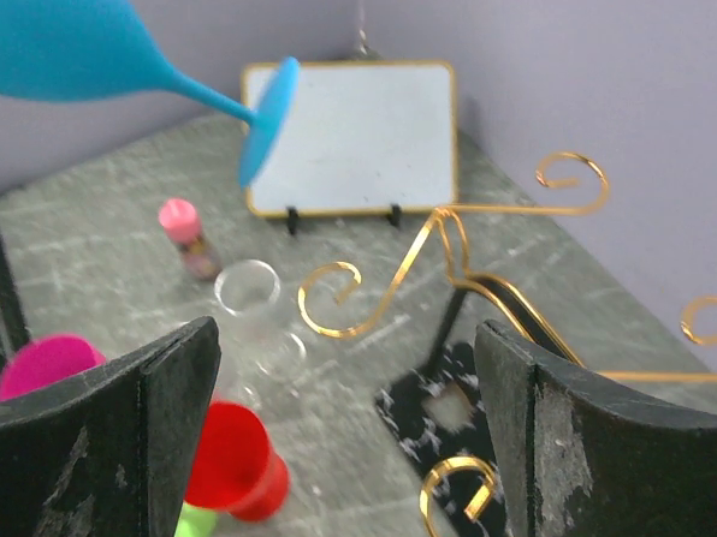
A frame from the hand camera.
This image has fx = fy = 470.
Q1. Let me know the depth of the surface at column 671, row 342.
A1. 0.596 m

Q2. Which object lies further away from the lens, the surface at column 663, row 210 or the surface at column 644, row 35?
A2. The surface at column 663, row 210

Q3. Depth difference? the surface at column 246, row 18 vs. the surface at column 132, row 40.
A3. 0.570 m

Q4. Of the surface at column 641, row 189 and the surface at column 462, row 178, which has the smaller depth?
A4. The surface at column 641, row 189

